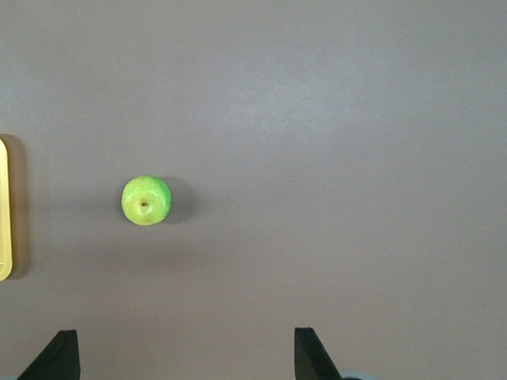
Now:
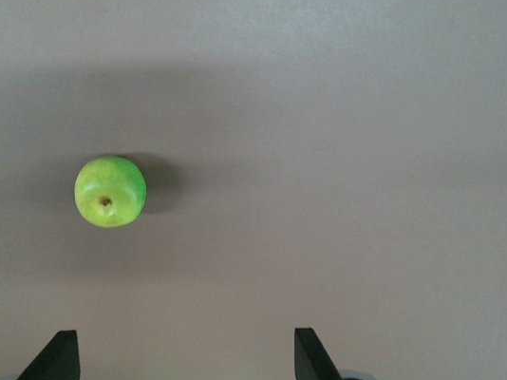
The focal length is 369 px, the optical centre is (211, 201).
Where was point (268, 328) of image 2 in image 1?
[262, 326]
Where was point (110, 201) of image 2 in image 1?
[147, 204]
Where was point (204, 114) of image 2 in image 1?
[214, 150]
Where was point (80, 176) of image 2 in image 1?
[127, 185]
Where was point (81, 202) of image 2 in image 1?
[126, 203]
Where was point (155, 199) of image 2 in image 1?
[176, 212]
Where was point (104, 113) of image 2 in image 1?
[145, 148]
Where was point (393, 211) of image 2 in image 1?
[352, 223]
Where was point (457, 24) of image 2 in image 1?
[376, 94]
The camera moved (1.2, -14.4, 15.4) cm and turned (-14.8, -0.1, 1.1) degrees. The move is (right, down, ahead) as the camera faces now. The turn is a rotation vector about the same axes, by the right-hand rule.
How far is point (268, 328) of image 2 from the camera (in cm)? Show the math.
In image 1: (262, 326)
Lens distortion: small
Without the rotation = (262, 326) rotated by (14.8, 0.1, -1.1) degrees = (261, 225)
Disparity in y = 225 - 328 = -103 px
Pixels from centre = 225 - 201 = 24 px
Depth = (focal length * move down - pixels from centre * move ahead) / disparity = (369 * (-14.4) - 24 * 15.4) / (-103) = (-5313.6 - 369.6) / (-103) = -5683.2 / (-103) = 55.2 cm
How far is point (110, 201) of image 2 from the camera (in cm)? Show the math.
In image 1: (147, 204)
Lens distortion: small
Without the rotation = (147, 204) rotated by (14.8, 0.1, -1.1) degrees = (145, 108)
Disparity in y = 108 - 201 = -93 px
Pixels from centre = 108 - 201 = -93 px
Depth = (focal length * move down - pixels from centre * move ahead) / disparity = (369 * (-14.4) - (-93) * 15.4) / (-93) = (-5313.6 - (-1432.2)) / (-93) = -3881.4 / (-93) = 41.7 cm
